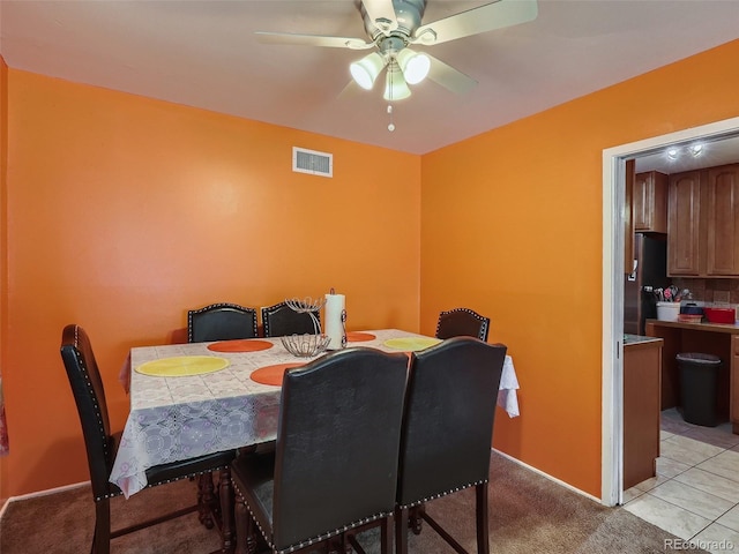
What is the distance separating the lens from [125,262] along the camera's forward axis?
2482 mm

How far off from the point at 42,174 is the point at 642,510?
3.86 meters

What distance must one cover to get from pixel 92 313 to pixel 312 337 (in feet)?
4.40

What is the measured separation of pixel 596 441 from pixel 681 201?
284 centimetres

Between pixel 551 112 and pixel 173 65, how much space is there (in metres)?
2.29

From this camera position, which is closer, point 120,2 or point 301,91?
point 120,2

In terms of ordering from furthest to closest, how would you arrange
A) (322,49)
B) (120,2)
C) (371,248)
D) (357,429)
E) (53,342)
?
(371,248) > (53,342) > (322,49) > (120,2) > (357,429)

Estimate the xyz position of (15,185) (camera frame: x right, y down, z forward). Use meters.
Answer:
(-1.96, -0.51, 2.20)

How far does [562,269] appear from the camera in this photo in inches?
99.3

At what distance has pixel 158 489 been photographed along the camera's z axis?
93.0 inches

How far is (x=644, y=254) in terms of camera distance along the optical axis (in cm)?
388

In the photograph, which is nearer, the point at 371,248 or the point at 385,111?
the point at 385,111

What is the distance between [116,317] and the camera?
246 centimetres

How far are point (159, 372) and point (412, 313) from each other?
2.44 m

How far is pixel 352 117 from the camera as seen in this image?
2.80 m

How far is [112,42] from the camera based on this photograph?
1.89m

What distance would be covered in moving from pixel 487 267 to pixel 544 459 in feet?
4.53

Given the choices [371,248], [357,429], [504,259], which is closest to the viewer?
[357,429]

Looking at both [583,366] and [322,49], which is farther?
[583,366]

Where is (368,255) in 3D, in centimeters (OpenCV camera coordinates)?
(-1, -19, 347)

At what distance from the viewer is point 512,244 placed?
2861mm

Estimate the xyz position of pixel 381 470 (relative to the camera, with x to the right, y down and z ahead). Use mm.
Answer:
(42, 666, 1364)

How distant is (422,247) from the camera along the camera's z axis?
12.3ft
